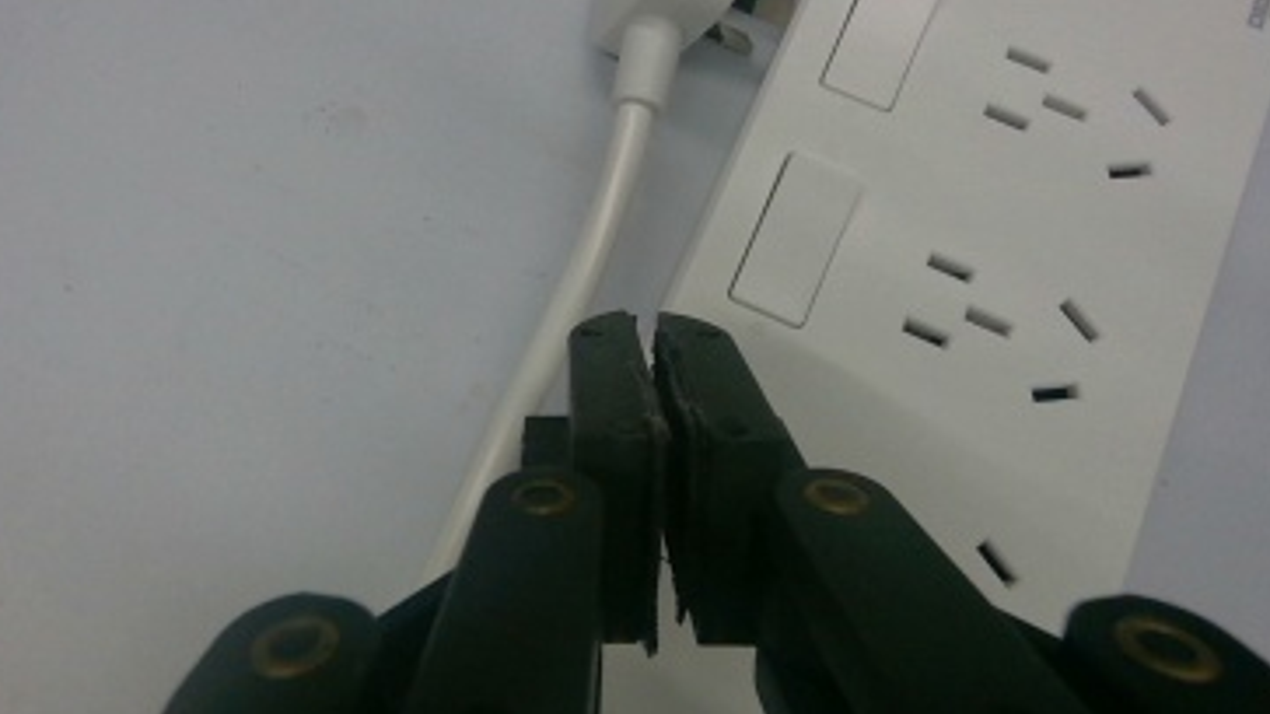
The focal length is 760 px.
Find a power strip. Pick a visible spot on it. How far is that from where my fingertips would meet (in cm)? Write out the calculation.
Where the fingertips would meet: at (636, 376), depth ≈ 11.2 cm
Power strip: at (949, 267), depth ≈ 13.0 cm
Forward = object depth − fingertip depth = 13.0 − 11.2 = 1.8 cm
Right of the fingertips ≈ 5.5 cm
Down from the fingertips ≈ -1.7 cm
Total distance = √(forward² + right² + down²) = √(1.8² + 5.5² + (-1.7)²) = 6.0 cm
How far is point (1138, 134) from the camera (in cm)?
13.5
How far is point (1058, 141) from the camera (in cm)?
13.4
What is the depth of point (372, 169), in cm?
16.1
